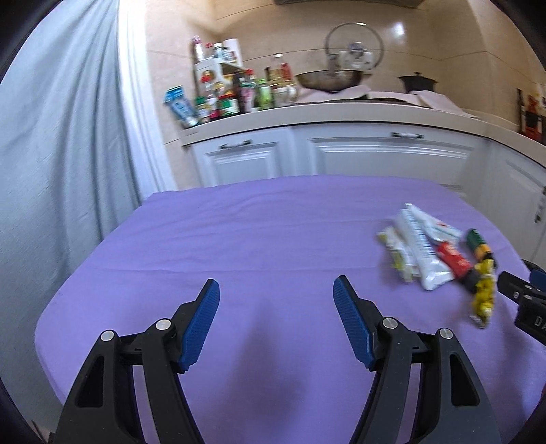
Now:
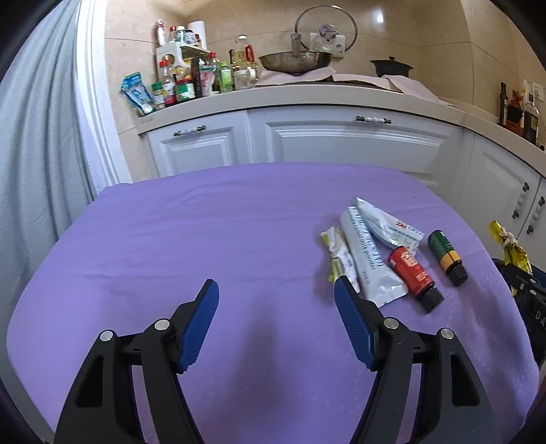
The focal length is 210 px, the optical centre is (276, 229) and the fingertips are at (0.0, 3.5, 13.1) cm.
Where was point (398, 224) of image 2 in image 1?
[440, 224]
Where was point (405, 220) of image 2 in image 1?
[443, 222]
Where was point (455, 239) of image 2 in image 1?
[485, 236]
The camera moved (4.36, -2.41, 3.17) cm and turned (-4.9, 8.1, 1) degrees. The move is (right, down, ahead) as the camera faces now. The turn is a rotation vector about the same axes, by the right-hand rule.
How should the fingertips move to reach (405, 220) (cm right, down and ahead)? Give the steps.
Match in image 1: (443, 222)
Lens distortion: large, but it has little effect on this depth
Corrected for the turn = (443, 222) rotated by (4.9, -8.1, -1) degrees = (400, 203)
Shift in y = 203 - 220 = -17 px
Pixels from centre = 203 - 229 = -26 px
Depth = (focal length × move down - pixels from centre × move ahead) / shift = (210 × (-2.41) - (-26) × 3.17) / (-17) = (-506.1 - (-82.42)) / (-17) = -423.68 / (-17) = 24.9 cm
Right of the camera ≈ 17.8 cm
Down from the camera ≈ -1.3 cm
From the fingertips = (right, down, depth) - fingertips = (17.8, -1.3, 24.9) - (0.0, 3.5, 13.1) = (17.8, -4.8, 11.8) cm
Between the fingers? no
